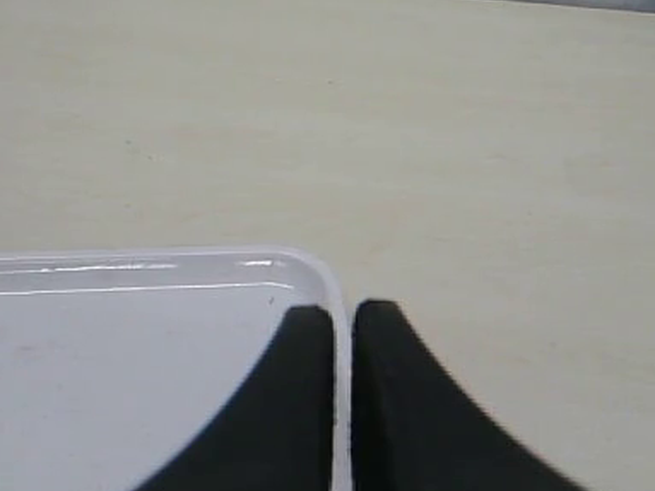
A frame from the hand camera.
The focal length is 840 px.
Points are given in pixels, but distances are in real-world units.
Straight-line distance, the spot at column 640, row 35 to the spot at column 649, row 447: 389 millimeters.
Between the spot at column 228, row 120 and the spot at column 329, row 303, the distance is 170 millimeters.
The segment joining the spot at column 298, row 40 and the spot at column 462, row 356 has a length of 302 millimeters.
When the spot at column 619, row 4 and the spot at column 649, row 447 are compared by distance to the camera, the closer is the spot at column 649, row 447.
From the viewpoint of this photo, the spot at column 640, row 35 is 635 millimeters away.
